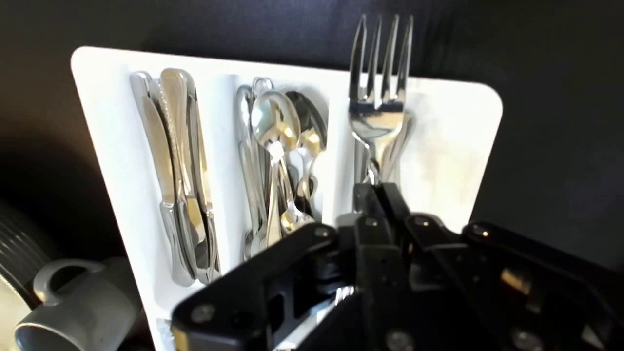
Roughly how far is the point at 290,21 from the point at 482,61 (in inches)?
5.22

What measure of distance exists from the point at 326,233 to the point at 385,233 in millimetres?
20

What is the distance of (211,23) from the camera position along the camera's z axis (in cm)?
26.3

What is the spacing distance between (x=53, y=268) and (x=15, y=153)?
0.13 metres

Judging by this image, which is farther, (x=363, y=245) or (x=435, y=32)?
(x=435, y=32)

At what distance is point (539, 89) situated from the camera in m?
0.24

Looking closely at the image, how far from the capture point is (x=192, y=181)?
324 millimetres

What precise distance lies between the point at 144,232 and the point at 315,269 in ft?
0.92

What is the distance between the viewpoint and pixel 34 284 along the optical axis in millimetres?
327

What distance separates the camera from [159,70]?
0.924ft

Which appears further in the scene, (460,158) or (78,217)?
(78,217)

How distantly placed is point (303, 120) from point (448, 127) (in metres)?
0.10

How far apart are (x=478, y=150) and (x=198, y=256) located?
289mm

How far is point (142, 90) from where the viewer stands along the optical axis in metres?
0.29

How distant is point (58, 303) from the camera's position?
0.33 metres

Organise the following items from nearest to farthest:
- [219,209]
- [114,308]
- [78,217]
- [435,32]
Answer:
[435,32] < [219,209] < [114,308] < [78,217]

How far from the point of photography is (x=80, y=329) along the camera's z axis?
327mm

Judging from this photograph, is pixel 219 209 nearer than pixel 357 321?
No

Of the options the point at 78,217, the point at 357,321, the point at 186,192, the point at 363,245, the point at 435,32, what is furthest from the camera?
the point at 78,217

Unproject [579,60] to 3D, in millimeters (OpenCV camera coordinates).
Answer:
(166, -73, 225)

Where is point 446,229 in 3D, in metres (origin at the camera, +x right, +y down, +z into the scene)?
(0.046, 0.019, 0.124)

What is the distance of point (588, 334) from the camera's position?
3.56 inches

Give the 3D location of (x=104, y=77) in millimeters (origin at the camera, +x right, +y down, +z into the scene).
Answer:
(-159, -75, 270)
